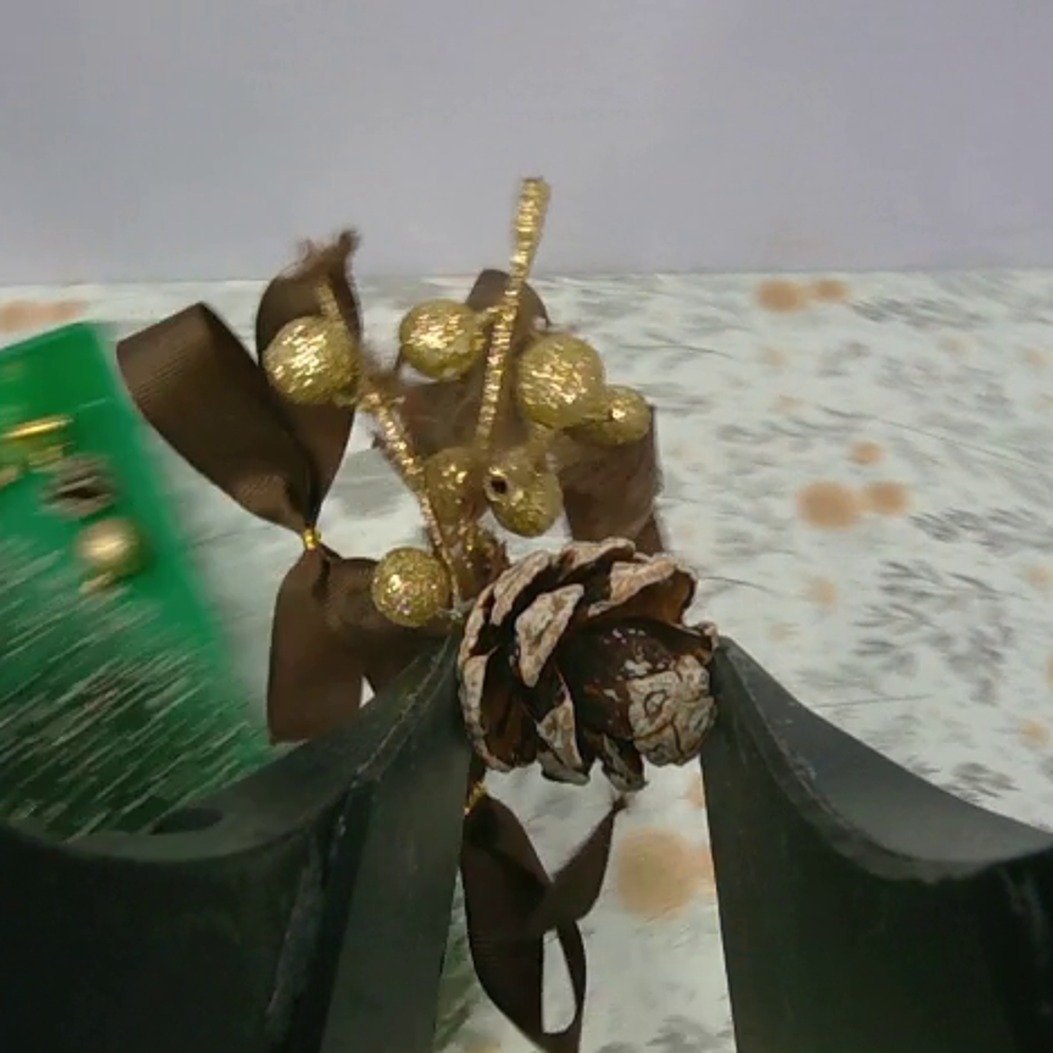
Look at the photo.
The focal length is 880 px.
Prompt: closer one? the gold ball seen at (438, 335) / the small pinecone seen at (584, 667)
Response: When the gold ball seen at (438, 335) and the small pinecone seen at (584, 667) are compared by distance to the camera, the closer is the small pinecone.

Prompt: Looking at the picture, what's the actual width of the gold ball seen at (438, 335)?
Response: A gripper closing on the gold ball seen at (438, 335) needs an opening of about 0.6 inches.

